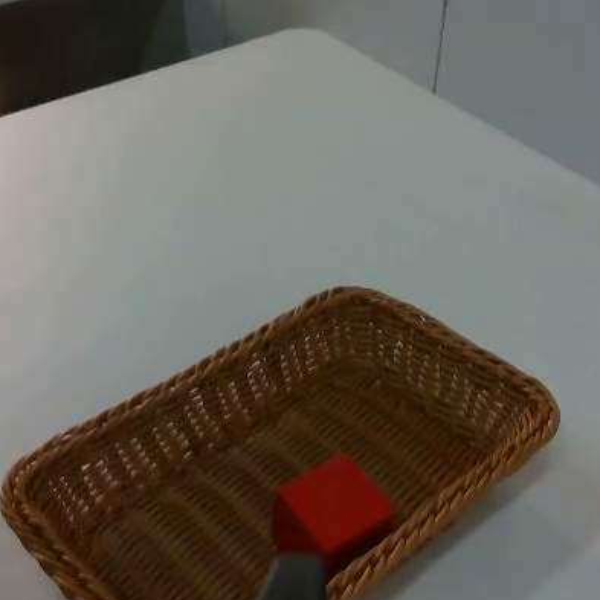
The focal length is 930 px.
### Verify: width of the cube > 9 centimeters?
No

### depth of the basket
It's about 55.8 centimeters away.

